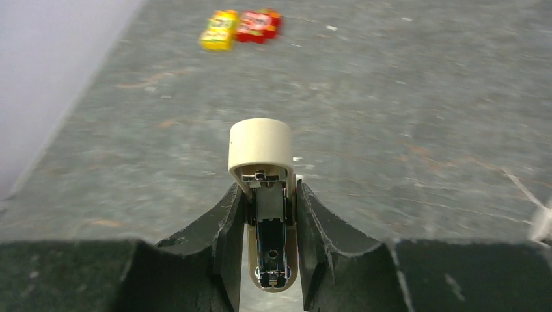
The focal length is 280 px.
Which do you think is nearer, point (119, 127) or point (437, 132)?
point (437, 132)

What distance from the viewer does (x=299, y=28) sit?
16.51 inches

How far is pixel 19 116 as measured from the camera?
0.566 meters

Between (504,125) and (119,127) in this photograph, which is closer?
(504,125)

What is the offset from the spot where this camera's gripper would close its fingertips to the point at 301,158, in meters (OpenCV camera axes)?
(0.034, -0.015, 0.191)

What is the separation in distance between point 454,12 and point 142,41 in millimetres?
532

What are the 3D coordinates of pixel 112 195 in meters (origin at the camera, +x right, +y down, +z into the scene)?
(-0.249, 0.060, 0.431)

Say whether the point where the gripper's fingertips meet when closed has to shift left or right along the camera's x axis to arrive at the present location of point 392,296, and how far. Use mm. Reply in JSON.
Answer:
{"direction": "right", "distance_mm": 16}

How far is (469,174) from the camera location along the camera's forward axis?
0.887 ft

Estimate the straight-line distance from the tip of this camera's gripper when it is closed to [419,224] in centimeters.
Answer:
19.2

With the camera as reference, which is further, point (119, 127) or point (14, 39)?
point (14, 39)

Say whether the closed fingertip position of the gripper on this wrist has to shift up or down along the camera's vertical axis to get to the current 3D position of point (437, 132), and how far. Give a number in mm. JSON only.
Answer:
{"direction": "up", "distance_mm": 43}

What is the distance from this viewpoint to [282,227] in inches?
5.39

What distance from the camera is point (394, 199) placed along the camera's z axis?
28.6 centimetres

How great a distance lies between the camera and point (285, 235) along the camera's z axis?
5.48 inches

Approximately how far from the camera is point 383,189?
294mm

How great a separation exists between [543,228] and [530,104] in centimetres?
12.1

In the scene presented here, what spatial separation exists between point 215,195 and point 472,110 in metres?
0.308

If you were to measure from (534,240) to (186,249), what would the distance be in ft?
0.978

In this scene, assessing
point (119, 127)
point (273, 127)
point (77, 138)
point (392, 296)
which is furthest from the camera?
point (77, 138)

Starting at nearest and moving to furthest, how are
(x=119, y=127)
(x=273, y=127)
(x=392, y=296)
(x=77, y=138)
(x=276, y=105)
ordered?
(x=392, y=296) → (x=273, y=127) → (x=276, y=105) → (x=119, y=127) → (x=77, y=138)

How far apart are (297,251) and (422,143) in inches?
8.53

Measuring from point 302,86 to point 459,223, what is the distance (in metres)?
0.239

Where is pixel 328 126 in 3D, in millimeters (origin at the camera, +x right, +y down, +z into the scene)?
(66, -37, 343)

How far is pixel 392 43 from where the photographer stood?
354 mm

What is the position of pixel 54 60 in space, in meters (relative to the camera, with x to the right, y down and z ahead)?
(-0.461, -0.203, 0.584)

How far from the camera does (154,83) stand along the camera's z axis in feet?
1.625
